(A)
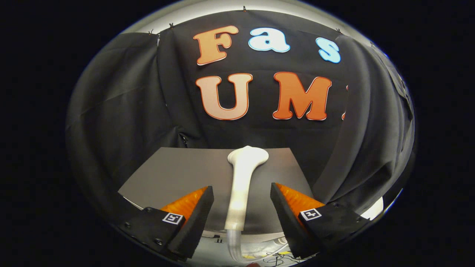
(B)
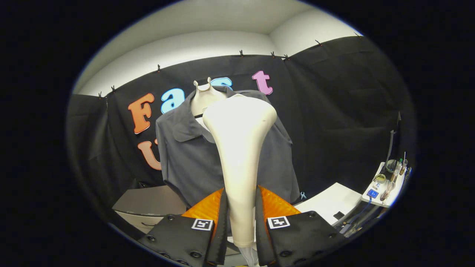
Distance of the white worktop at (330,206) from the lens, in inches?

Roughly 22.7 in.

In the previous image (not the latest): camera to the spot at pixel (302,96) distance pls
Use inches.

Roughly 23.7 in.

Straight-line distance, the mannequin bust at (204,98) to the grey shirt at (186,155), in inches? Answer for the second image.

Roughly 9.2 in.

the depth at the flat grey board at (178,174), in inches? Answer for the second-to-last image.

Roughly 12.6 in.

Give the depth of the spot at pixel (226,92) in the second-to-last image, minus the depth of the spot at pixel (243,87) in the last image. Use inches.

-14.8 in.

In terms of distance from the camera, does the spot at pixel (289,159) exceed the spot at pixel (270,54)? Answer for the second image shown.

No.

